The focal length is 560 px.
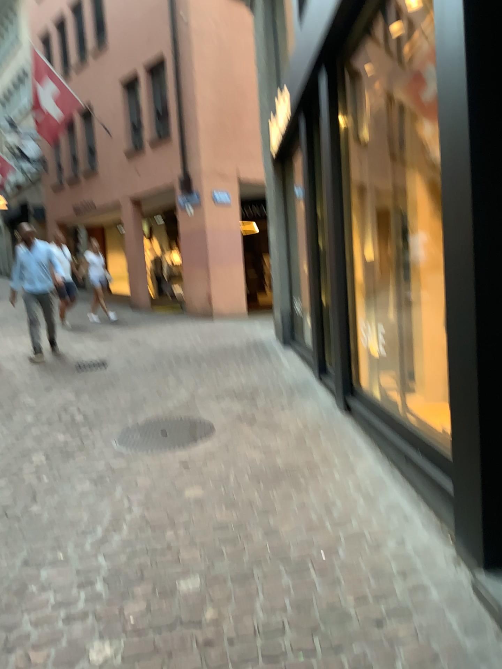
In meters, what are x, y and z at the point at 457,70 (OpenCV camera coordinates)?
(0.69, -0.85, 1.85)

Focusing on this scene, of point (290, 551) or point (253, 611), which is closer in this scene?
point (253, 611)

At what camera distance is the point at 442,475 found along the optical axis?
7.72 feet

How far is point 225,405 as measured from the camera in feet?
14.8

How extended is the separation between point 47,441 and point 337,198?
271 centimetres

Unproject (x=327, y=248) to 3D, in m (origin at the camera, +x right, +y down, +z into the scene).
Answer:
(0.56, -0.57, 4.06)

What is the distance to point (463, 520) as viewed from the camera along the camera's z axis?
206cm

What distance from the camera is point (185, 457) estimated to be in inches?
135

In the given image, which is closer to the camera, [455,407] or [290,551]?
[455,407]

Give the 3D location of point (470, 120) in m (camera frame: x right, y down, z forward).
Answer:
(0.73, -0.68, 1.84)

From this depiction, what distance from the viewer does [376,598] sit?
6.38 ft

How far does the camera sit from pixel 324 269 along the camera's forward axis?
4.09 m

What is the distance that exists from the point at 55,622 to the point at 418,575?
132cm

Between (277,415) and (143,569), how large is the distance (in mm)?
1978

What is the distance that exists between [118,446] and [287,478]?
1310 millimetres

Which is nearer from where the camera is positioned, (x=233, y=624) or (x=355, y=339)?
(x=233, y=624)

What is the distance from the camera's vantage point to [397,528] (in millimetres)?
2383

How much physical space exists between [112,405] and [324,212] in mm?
2403

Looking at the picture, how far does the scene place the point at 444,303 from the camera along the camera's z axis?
2.01 meters

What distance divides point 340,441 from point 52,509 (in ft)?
5.57

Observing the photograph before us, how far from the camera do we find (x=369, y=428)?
3479mm

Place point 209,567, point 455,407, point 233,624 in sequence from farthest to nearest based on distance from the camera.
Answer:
point 209,567 → point 455,407 → point 233,624

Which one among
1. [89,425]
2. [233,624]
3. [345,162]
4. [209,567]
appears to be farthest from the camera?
[89,425]
